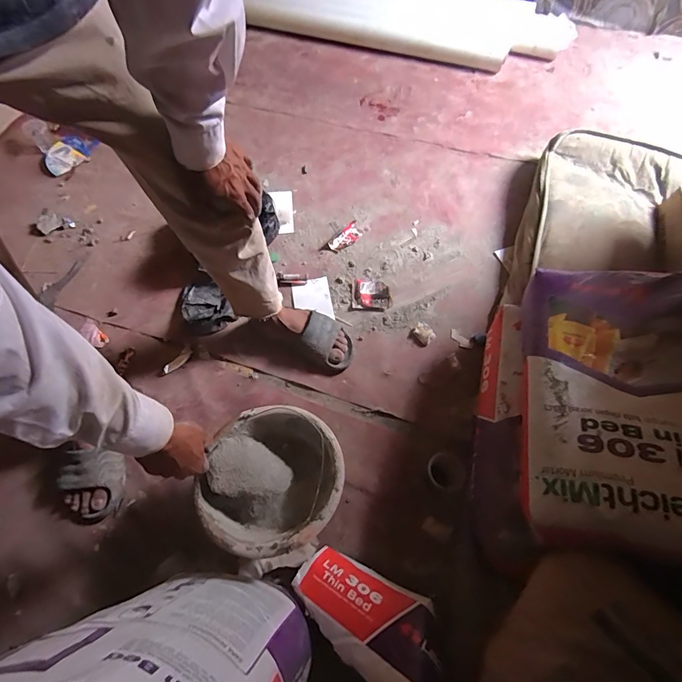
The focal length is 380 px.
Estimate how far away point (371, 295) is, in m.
1.016
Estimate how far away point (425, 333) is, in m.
0.961
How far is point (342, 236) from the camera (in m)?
1.109
